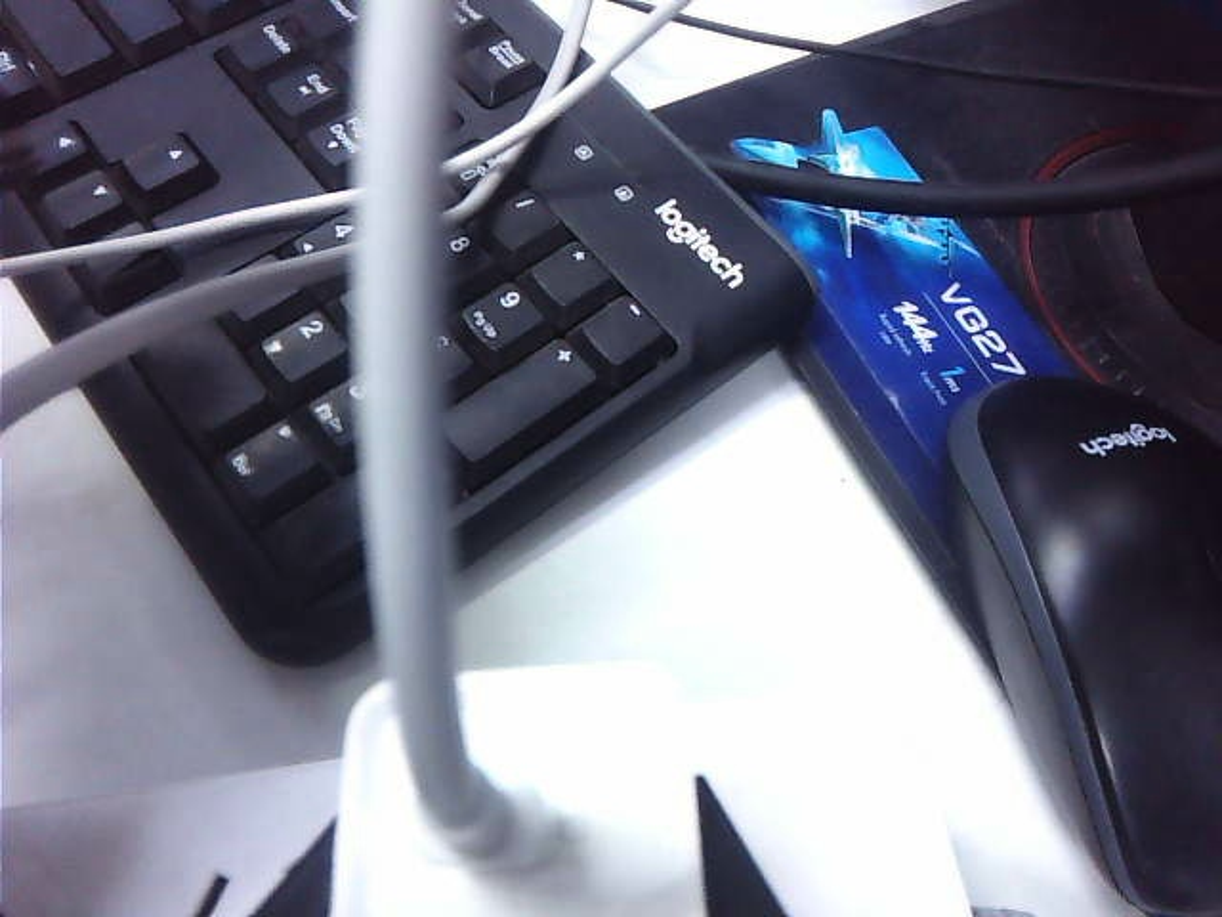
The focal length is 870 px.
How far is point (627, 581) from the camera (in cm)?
19.3
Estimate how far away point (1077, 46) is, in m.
0.291
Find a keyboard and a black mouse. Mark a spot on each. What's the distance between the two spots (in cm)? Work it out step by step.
Keyboard: pixel (617, 281), depth ≈ 19.9 cm
Black mouse: pixel (1089, 497), depth ≈ 17.1 cm
Gap in the image plane ≈ 10.4 cm
Depth gap = 19.9 - 17.1 = 2.8 cm
Straight-line distance = sqrt(gap in the image plane^2 + depth gap^2) = sqrt(10.4^2 + 2.8^2) = 10.8 cm
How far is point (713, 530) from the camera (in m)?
0.201
